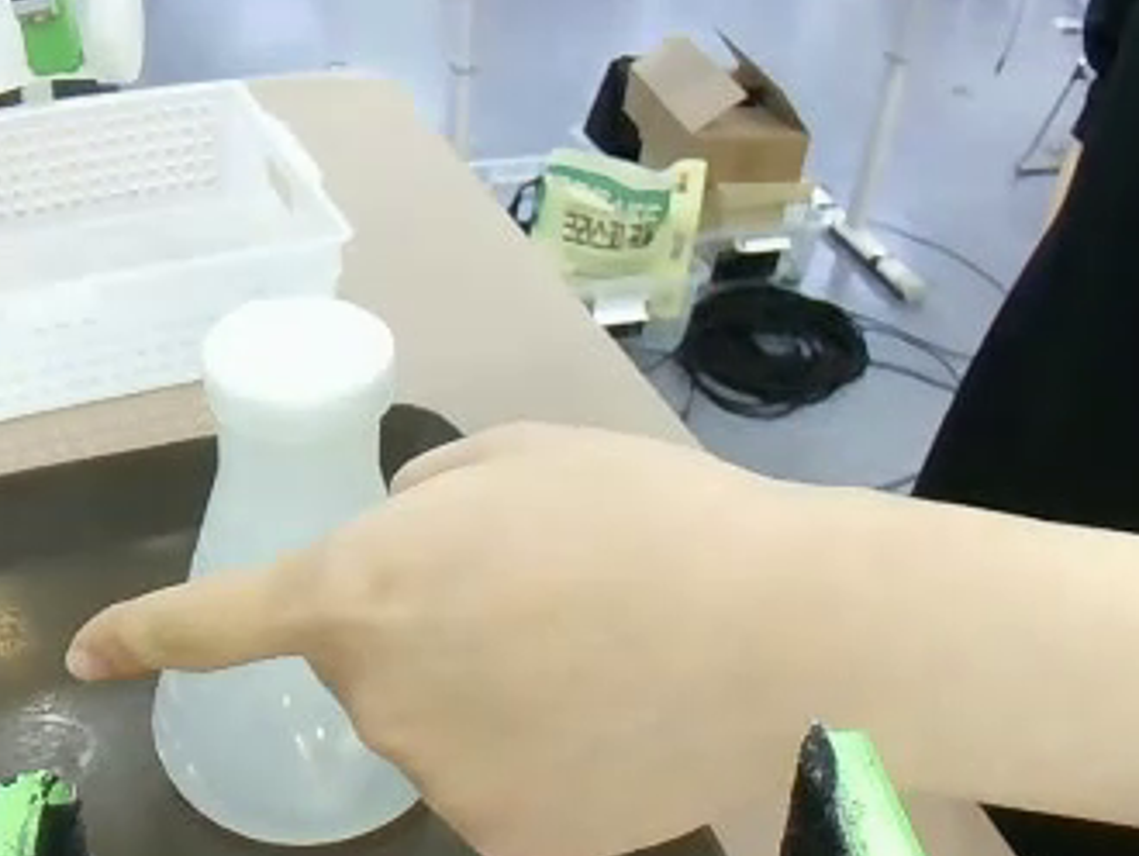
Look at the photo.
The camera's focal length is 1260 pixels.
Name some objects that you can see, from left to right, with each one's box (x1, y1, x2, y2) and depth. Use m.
1. white plastic bottle: [155, 300, 418, 846], 0.315 m
2. cardboard box: [625, 35, 811, 228], 2.157 m
3. black cable coil: [676, 283, 870, 418], 2.131 m

